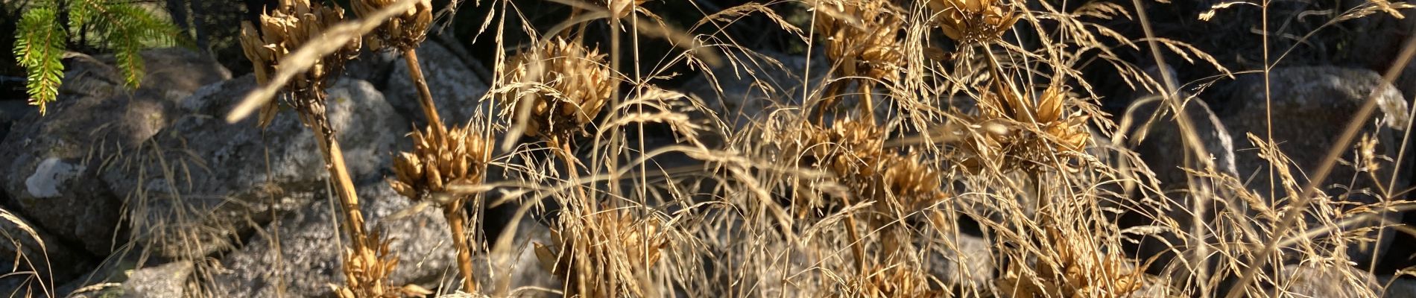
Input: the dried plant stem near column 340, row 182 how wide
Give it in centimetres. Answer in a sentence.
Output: For the dried plant stem near column 340, row 182, the width is 1.0 cm.
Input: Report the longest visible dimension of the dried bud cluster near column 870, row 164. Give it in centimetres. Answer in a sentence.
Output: The estimate for the length of the dried bud cluster near column 870, row 164 is 9.0 cm.
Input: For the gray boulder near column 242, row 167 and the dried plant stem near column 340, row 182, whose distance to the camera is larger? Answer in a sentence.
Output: Of the gray boulder near column 242, row 167 and the dried plant stem near column 340, row 182, the more remote from the camera is the gray boulder.
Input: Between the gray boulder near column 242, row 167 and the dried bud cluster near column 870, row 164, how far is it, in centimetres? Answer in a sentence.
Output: The distance from the dried bud cluster near column 870, row 164 to the gray boulder near column 242, row 167 is 92.1 cm.
